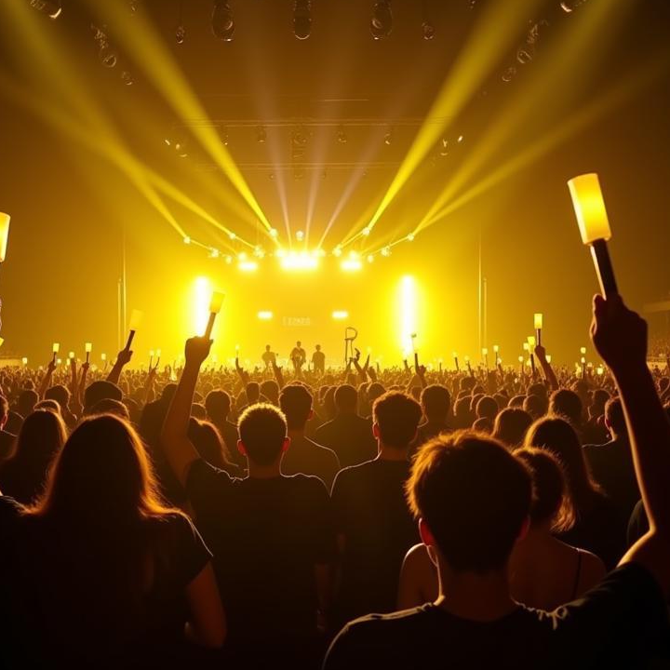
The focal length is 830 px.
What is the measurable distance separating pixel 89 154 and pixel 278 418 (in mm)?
29709

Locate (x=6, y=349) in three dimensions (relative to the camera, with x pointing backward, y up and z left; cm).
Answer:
(-3750, -66, 1512)

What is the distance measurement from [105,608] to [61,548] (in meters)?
0.22

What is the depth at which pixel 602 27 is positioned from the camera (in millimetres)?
20482

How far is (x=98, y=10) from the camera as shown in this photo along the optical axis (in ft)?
60.9

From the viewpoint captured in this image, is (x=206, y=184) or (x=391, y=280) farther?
(x=391, y=280)

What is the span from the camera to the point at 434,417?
727 centimetres

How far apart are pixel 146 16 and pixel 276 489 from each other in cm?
1779

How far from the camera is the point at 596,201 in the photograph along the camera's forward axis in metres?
1.91

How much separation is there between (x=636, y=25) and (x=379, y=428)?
1962 centimetres

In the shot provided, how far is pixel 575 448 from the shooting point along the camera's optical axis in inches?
165

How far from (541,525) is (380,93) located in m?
23.5

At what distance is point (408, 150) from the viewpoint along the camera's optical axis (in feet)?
102

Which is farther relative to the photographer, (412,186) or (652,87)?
(412,186)

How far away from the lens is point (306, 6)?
15780 mm

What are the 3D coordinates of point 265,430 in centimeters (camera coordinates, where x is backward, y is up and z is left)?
(-392, -45, 33)

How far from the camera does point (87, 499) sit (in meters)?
2.45

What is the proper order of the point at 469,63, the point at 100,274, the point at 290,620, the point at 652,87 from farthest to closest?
the point at 100,274, the point at 652,87, the point at 469,63, the point at 290,620

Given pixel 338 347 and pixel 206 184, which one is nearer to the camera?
pixel 206 184

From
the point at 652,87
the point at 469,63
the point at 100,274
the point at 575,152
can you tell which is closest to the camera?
the point at 469,63

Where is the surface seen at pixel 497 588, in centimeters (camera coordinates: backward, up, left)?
(-184, -56, -36)

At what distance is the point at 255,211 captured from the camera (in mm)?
38284

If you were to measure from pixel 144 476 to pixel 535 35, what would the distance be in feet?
60.2
